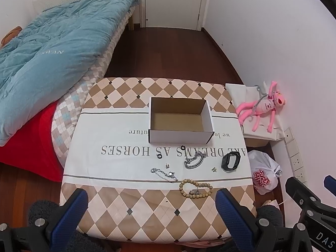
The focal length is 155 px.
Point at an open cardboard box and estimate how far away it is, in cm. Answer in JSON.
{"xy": [181, 120], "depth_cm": 49.2}
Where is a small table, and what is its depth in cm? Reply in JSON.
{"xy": [109, 214], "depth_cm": 35.9}
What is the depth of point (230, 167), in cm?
41.8
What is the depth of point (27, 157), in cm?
50.1
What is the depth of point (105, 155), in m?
0.435
